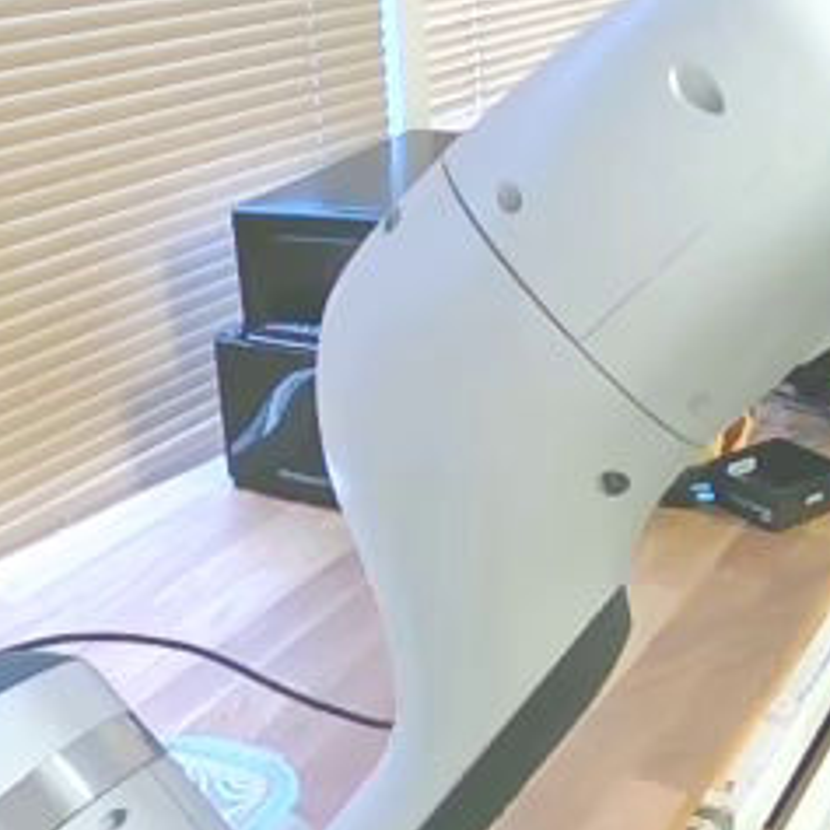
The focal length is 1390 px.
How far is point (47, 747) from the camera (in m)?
0.445
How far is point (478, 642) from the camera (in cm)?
36.9
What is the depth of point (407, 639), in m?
0.374
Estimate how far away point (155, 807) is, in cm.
45.6
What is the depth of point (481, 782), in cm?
38.7
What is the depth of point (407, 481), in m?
0.354
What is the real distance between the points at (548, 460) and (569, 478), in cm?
0.8
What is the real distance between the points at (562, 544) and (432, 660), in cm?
4.8
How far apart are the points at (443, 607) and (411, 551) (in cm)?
1.7
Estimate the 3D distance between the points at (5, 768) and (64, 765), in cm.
1.8
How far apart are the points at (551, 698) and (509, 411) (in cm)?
8.5
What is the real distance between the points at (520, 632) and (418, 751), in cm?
4.8
